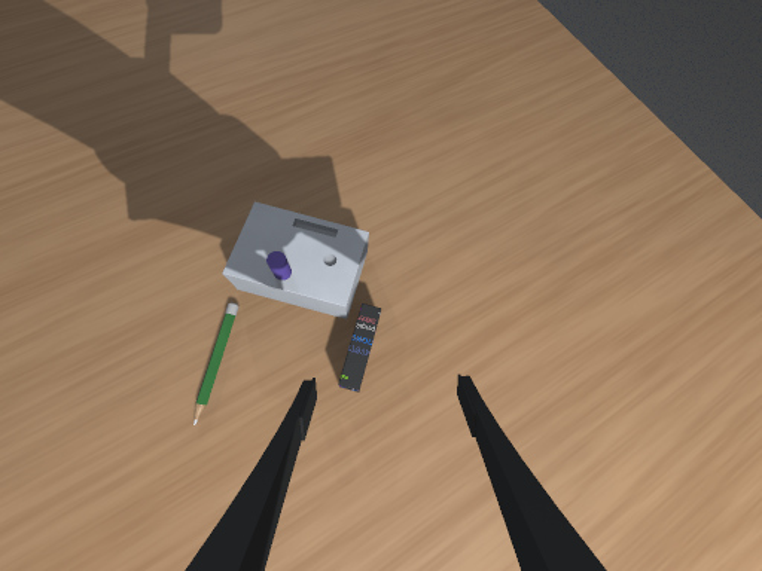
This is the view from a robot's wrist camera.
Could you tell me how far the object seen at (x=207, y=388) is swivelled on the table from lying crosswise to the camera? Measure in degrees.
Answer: 80 degrees.
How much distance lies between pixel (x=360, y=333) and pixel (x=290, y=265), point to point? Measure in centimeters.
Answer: 7.1 cm.
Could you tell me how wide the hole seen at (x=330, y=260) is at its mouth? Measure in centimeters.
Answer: 1.0 cm.
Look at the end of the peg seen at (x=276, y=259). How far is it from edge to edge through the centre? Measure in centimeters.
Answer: 1.3 cm.
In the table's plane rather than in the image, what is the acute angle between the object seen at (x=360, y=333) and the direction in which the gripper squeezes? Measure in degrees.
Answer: 74 degrees.
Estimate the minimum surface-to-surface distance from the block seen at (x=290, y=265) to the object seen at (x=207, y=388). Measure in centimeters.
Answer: 1.3 cm.
